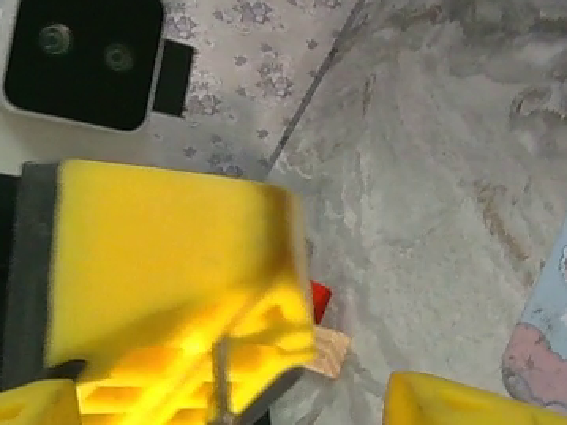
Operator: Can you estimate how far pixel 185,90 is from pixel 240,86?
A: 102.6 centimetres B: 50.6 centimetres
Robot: B
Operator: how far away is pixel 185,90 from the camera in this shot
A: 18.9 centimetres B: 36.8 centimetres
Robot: A
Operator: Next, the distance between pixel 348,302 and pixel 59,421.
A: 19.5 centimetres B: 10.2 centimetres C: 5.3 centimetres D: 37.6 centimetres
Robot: D
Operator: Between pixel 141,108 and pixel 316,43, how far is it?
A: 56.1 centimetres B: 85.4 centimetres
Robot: A
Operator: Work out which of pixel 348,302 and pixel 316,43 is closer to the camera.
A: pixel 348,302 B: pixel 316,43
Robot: A
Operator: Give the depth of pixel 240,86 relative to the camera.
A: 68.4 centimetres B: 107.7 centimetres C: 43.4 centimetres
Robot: A
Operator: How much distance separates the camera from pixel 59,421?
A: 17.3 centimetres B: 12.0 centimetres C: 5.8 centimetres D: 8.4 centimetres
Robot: D
